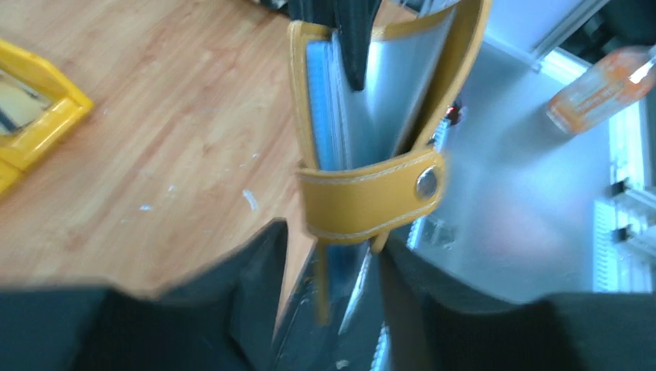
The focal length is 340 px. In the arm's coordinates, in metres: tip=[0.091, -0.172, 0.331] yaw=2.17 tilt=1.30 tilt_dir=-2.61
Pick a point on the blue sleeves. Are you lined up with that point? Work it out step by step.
Blue sleeves: at (321, 100)
Spot straight below the gripper: (332, 230)
Gap right in the picture ≈ -0.018 m
Gap up in the picture ≈ 0.021 m
Picture right, in the arm's axes = (cos(yaw), sin(yaw)) = (cos(2.17), sin(2.17)) = (-0.564, 0.826)
Picture up, in the arm's axes = (-sin(yaw), cos(yaw)) = (-0.826, -0.564)
Move = gap right * picture right + gap up * picture up = -0.018 * (-0.564, 0.826) + 0.021 * (-0.826, -0.564) = (-0.007, -0.027) m
Target = tip + move = (0.091, -0.172) + (-0.007, -0.027) = (0.084, -0.199) m
Distance to move = sqrt((-0.007)^2 + (-0.027)^2) = 0.028 m
Lined up (within 0.02 m)? 0.028 >= 0.02, so no
